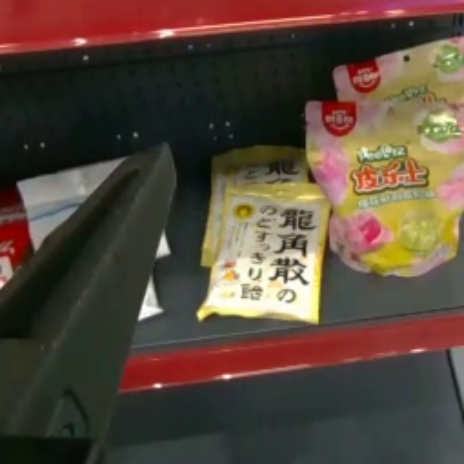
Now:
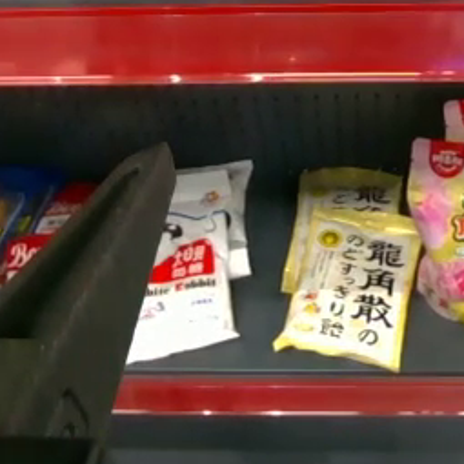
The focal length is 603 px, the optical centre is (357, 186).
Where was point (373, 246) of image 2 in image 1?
[286, 214]
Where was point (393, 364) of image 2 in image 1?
[313, 318]
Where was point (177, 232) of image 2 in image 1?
hidden
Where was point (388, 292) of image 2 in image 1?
[302, 253]
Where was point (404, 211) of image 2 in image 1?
[311, 178]
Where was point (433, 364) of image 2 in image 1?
[350, 313]
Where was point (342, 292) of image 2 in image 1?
[259, 257]
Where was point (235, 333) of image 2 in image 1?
[159, 309]
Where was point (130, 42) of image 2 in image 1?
[6, 12]
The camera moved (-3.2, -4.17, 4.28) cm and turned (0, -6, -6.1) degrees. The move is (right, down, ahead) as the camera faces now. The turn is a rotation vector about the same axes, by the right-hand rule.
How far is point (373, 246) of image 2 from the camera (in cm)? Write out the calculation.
In image 1: (286, 214)
Lens distortion: small
Corrected for the turn = (286, 214) rotated by (0, 6, 6.1) degrees = (347, 209)
Parallax in y = 209 - 246 = -37 px
Pixels from centre = 209 - 186 = 23 px
Depth = (focal length * move down - pixels from centre * move ahead) / parallax = (603 * (-4.17) - 23 * 4.28) / (-37) = (-2514.51 - 98.44) / (-37) = -2612.95 / (-37) = 70.6 cm
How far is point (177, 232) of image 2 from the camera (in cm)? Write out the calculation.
In image 1: hidden, so can't triangulate
Estimated depth ~ 69.4 cm
